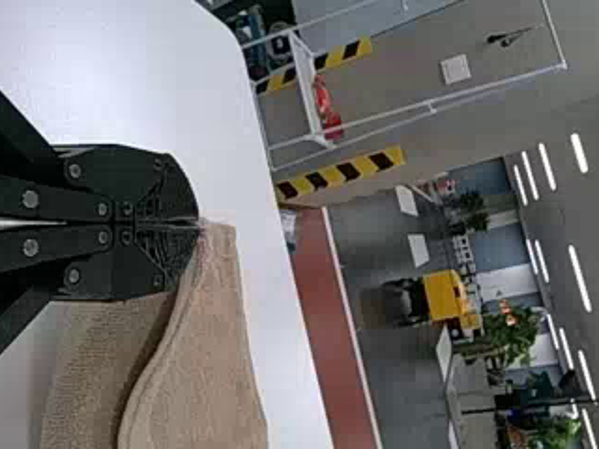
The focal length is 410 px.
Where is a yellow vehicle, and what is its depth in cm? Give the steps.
Pixel: (438, 296)
Opposite edges: (432, 274), (432, 320)
Span in the image = 320 − 274 = 46 px
Physical span ≈ 53.8 cm
Depth = focal length × physical span ÷ span in the image = 410 × 53.8 ÷ 46 = 479.5 cm
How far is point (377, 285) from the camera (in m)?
4.222
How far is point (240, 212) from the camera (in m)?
0.497
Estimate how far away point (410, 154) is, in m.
2.107
